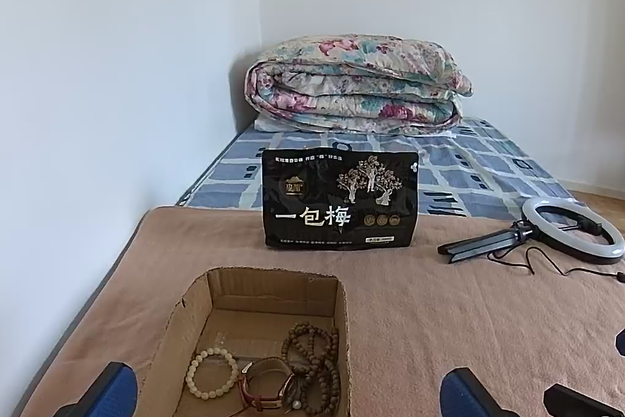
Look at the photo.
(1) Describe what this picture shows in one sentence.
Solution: A bed holds a folded floral quilt, a black package with Chinese writing, a ring light on a folded stand, and an open cardboard box with beaded bracelets and a brown strapped item inside.
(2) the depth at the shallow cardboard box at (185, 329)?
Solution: Roughly 39.5 cm
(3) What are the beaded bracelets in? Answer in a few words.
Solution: In the cardboard box
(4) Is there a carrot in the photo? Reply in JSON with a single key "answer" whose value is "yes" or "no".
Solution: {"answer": "no"}
